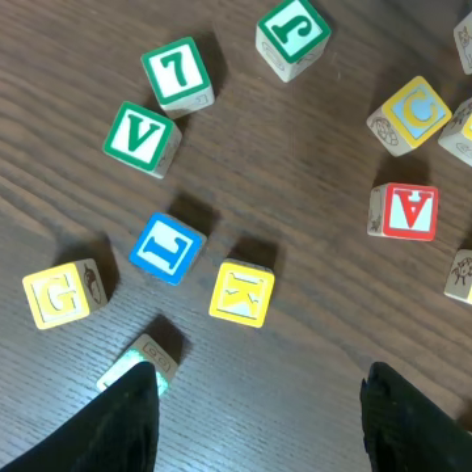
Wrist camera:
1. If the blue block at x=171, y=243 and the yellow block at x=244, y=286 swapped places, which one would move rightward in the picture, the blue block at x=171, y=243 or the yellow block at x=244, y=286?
the blue block
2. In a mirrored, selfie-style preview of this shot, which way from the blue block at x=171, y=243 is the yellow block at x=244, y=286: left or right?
left
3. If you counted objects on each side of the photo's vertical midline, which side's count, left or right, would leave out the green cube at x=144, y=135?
right
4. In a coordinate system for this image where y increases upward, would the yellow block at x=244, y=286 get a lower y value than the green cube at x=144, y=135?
yes
